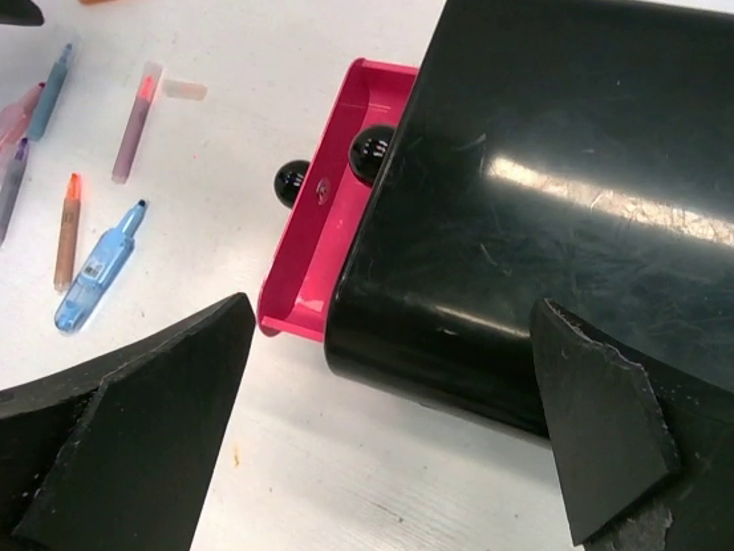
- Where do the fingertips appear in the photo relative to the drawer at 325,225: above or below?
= below
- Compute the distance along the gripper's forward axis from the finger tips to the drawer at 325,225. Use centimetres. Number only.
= 12.9
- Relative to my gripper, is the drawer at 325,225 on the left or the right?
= left
